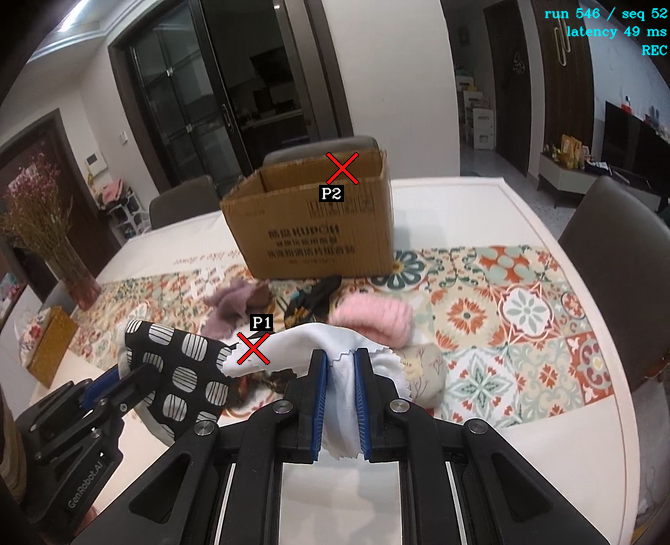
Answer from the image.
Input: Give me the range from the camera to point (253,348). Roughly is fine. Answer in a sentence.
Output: I'd estimate 14 cm.
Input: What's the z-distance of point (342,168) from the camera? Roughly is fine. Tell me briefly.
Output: Looks like 40 cm.
